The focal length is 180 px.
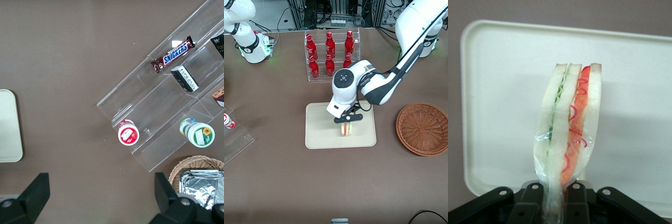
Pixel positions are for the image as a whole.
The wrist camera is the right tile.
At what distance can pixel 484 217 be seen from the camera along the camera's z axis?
97 mm

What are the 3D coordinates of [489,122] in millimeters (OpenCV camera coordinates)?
(-107, 16, 286)

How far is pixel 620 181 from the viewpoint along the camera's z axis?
0.278 meters

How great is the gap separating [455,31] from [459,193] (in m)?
0.257

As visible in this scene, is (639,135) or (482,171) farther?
(482,171)

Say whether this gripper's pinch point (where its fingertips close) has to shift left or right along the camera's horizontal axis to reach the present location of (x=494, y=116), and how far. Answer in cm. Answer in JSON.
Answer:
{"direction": "left", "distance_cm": 10.0}

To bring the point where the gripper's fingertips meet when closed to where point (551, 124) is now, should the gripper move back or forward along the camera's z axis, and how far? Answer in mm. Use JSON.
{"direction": "back", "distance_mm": 26}

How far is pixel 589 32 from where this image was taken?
0.247m

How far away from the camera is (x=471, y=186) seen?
0.994 ft

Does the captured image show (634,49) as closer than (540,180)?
No

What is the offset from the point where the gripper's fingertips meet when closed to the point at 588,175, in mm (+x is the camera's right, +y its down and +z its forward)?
(44, 46, 119)

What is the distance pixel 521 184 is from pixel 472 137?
0.108 meters

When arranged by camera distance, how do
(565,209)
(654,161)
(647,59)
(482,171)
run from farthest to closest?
1. (482,171)
2. (654,161)
3. (647,59)
4. (565,209)

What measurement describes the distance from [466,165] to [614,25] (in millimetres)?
309

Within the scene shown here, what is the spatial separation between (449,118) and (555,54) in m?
0.193

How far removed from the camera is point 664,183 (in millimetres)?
270

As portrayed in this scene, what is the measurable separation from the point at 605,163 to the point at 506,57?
218 millimetres

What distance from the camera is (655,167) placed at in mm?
268

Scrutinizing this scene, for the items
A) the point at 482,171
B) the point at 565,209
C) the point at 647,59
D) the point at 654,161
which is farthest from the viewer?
the point at 482,171

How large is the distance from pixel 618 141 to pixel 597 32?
0.523 ft

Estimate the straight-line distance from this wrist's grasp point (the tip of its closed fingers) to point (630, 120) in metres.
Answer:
0.148

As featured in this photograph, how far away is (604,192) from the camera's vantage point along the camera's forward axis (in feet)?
0.348

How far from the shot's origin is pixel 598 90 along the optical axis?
0.490 feet

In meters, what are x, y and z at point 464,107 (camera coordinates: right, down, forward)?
(-0.145, -0.007, 0.286)

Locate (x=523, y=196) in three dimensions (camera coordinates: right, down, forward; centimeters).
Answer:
(-2.2, 5.0, 10.9)

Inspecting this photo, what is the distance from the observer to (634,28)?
0.786 ft

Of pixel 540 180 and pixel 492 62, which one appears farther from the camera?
pixel 492 62
